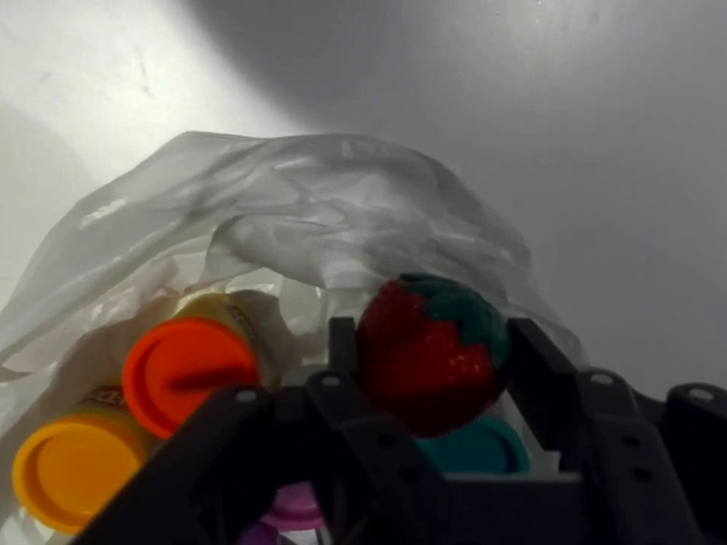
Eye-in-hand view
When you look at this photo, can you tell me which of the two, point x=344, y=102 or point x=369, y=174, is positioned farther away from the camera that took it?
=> point x=344, y=102
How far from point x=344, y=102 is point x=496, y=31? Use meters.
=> 0.068
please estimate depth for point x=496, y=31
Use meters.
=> 0.231
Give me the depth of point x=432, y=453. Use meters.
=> 0.225
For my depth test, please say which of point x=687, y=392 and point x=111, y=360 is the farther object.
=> point x=111, y=360
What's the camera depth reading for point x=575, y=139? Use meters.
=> 0.247
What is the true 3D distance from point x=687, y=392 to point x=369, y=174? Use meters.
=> 0.108
